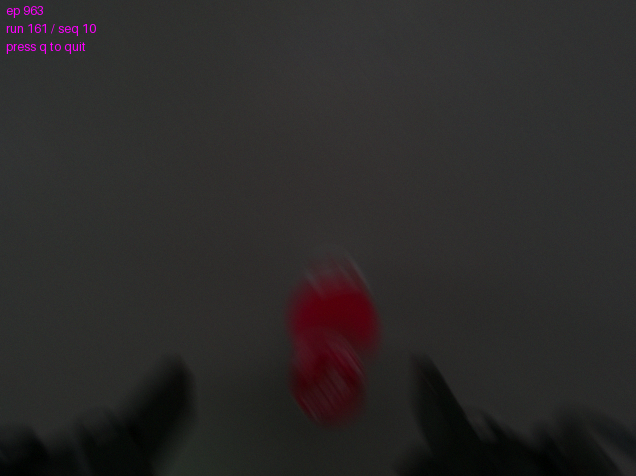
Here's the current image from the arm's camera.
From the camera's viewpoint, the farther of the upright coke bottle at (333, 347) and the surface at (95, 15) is the surface at (95, 15).
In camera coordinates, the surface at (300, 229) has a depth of 32.6 centimetres.
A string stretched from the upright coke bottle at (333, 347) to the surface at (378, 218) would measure 18.9 centimetres.
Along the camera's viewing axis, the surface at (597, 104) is 31.0 centimetres out.
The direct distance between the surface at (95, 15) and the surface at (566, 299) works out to 46.3 centimetres.
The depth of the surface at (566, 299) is 32.5 centimetres.
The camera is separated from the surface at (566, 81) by 30.9 centimetres.
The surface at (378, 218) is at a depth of 32.3 centimetres.
